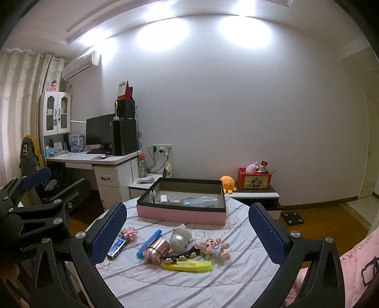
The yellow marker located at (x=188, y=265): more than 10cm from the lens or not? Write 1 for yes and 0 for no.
1
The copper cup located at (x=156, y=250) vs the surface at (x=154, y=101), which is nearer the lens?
the copper cup located at (x=156, y=250)
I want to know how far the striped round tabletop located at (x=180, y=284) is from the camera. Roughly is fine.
~20cm
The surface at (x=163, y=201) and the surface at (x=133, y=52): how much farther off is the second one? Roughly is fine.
~93cm
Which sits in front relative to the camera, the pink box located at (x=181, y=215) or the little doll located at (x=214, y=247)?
the little doll
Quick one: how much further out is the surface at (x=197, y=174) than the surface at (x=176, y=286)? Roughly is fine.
~140cm
